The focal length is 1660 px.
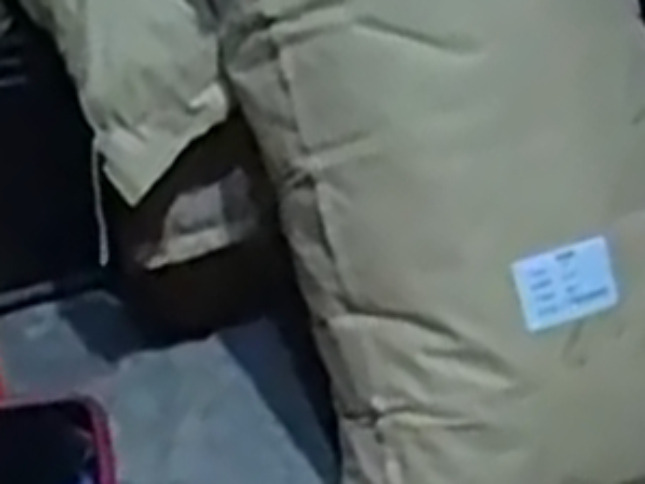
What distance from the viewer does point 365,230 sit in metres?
1.426

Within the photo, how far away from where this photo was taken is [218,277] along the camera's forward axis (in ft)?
5.709

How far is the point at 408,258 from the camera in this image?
1.424 m

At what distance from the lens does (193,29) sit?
5.079ft

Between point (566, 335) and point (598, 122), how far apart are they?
0.630 ft

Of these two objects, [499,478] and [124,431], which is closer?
[499,478]

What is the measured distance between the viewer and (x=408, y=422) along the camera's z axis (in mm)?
1427

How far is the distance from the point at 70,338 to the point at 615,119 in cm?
66.0

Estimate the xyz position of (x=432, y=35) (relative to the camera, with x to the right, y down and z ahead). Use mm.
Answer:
(92, -172, 1382)

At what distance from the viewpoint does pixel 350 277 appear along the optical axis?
1439 mm

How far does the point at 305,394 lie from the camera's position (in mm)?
1744

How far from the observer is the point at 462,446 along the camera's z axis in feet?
4.663

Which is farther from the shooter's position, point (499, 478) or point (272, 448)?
point (272, 448)

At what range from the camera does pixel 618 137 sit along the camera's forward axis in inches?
57.35

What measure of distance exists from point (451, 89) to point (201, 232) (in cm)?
39.9

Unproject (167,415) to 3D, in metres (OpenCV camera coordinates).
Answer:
(-0.165, 0.186, 1.802)

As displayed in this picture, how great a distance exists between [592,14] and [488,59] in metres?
0.124

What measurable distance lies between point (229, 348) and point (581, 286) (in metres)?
0.488

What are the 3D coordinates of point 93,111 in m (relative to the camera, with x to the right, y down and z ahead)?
(-0.210, -0.120, 1.553)

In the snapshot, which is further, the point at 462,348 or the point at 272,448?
the point at 272,448
